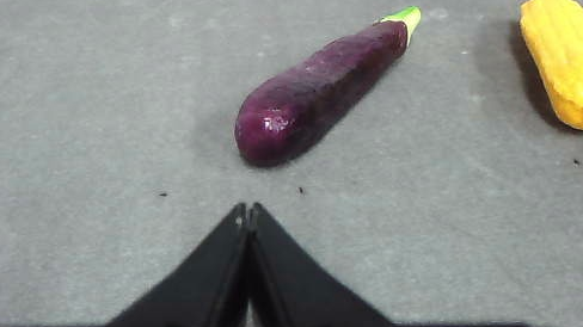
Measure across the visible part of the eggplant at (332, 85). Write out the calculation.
True span: about 3.9 cm
Edges: (313, 54), (347, 110)
Span in pixels = sqrt((347 - 313)^2 + (110 - 54)^2) = 66 px
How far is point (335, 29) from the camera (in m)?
0.411
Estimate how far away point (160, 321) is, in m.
0.079
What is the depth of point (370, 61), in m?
0.330
